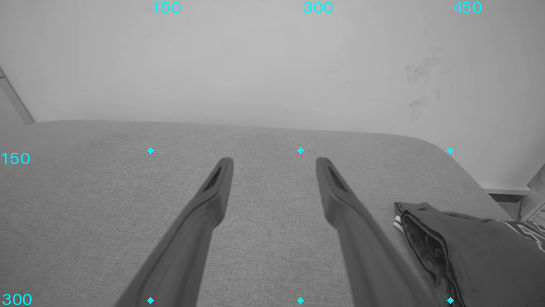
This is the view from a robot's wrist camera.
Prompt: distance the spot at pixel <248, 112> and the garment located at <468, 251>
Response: about 59.7 centimeters

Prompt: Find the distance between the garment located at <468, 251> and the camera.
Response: about 19.6 centimeters

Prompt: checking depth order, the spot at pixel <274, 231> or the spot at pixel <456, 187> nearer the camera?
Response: the spot at pixel <274, 231>

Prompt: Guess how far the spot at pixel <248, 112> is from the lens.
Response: about 67.7 centimeters

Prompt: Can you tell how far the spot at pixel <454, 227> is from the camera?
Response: about 21.7 centimeters

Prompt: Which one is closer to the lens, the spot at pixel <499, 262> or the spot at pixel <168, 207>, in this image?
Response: the spot at pixel <499, 262>

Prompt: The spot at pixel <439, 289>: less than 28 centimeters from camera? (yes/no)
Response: yes

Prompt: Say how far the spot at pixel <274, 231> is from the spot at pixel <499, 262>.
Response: about 23.0 centimeters

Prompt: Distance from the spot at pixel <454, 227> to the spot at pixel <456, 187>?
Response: about 15.8 centimeters

